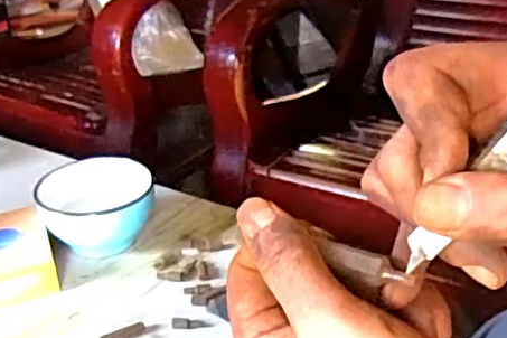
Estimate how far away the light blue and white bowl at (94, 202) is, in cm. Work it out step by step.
Endpoints: (33, 200), (154, 200)
Real span: about 14.4 cm
Apparent span = 154 - 33 = 121 px
Focal length: about 660 px
Distance from the camera = focal length * real span / apparent span = 660 * 14.4 / 121 = 78.5 cm
